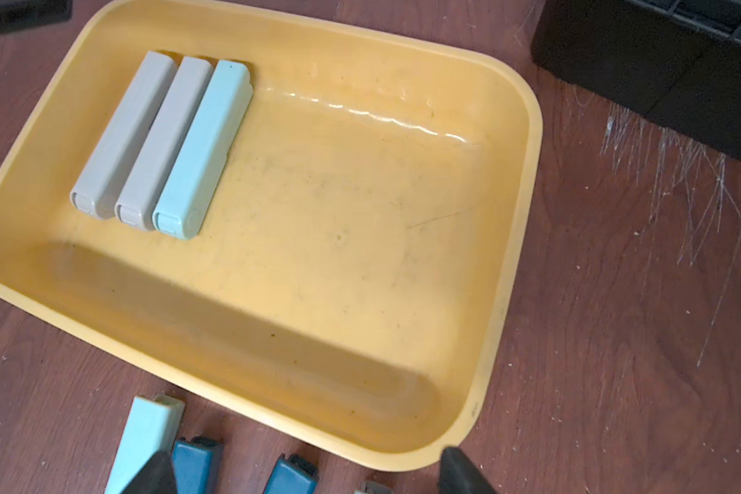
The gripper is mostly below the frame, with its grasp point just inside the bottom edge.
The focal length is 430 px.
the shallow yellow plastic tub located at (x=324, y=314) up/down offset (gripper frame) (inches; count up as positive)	-4
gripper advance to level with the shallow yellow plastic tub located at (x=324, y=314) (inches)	8
